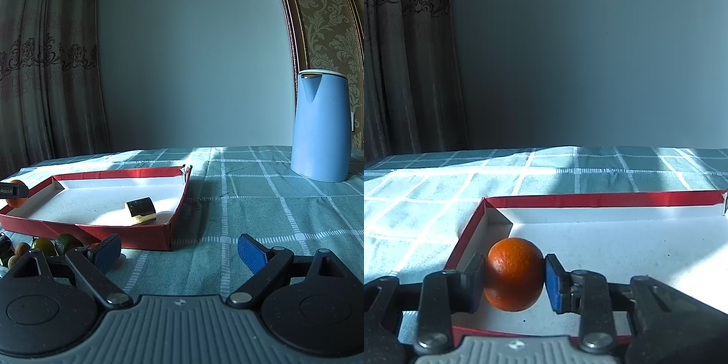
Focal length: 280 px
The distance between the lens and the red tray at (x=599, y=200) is 32 cm.
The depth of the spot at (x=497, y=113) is 125 cm.
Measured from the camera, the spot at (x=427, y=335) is 6 cm away.
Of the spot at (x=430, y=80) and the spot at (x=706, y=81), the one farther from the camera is the spot at (x=430, y=80).
